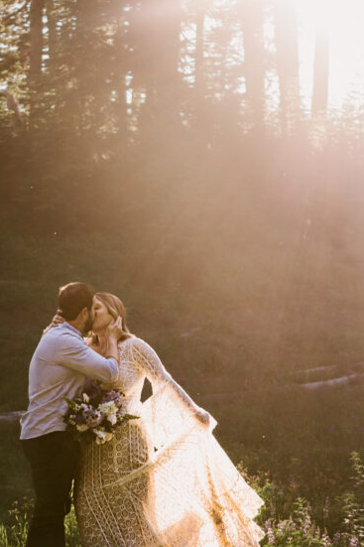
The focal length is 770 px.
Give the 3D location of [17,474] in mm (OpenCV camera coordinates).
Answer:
(-2037, 2476, 9446)

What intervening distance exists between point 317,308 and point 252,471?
10.1 meters

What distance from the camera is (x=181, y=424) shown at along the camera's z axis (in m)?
6.98

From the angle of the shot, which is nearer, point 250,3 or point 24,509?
point 24,509

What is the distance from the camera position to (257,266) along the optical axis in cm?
2104

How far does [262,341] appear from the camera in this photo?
655 inches

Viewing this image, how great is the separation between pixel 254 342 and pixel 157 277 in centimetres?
416

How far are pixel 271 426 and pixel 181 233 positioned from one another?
34.3ft

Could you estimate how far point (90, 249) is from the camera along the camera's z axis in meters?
20.5

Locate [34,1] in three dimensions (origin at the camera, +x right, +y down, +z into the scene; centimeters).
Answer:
(-693, -1274, 3540)

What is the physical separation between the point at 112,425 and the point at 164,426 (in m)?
0.90

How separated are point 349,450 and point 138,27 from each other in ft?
56.2

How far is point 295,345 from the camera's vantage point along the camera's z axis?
16.5 meters

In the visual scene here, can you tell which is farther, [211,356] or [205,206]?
[205,206]

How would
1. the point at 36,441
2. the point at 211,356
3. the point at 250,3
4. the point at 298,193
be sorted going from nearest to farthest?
the point at 36,441 < the point at 211,356 < the point at 298,193 < the point at 250,3

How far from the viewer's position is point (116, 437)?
6.60 m

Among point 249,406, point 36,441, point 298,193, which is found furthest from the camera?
point 298,193

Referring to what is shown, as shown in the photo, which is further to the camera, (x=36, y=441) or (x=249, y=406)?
(x=249, y=406)

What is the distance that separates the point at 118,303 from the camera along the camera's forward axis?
673 cm

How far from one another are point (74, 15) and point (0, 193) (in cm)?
578

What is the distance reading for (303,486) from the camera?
8.93 metres

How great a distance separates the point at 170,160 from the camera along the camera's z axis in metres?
22.9

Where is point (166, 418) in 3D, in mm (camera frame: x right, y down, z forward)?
(-147, 1323, 7024)
